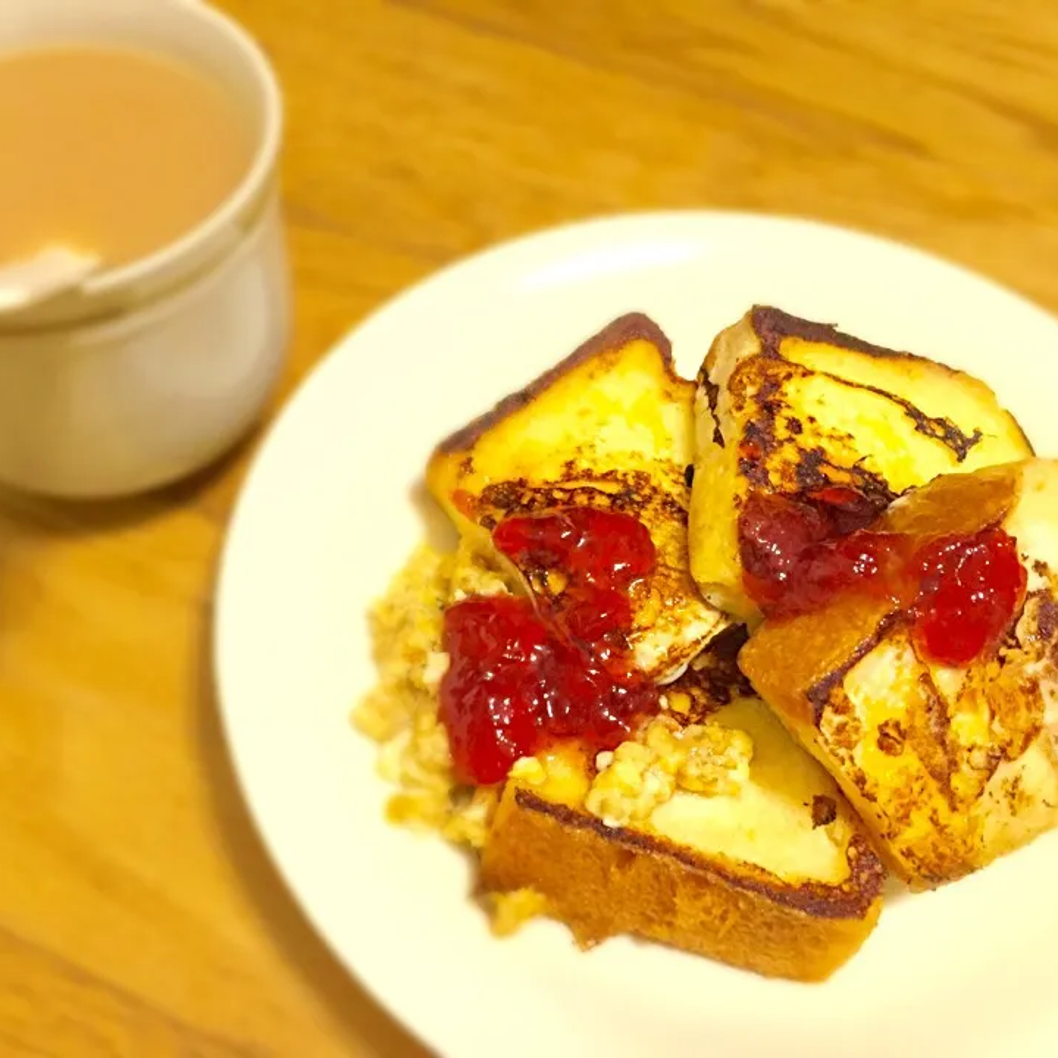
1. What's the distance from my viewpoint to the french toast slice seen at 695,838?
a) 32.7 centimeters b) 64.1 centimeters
a
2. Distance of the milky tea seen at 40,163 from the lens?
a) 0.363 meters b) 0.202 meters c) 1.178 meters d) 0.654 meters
a
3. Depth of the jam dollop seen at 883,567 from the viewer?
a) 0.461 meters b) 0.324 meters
b
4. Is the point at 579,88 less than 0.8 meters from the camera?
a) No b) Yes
b
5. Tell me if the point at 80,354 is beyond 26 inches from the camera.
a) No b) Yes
a
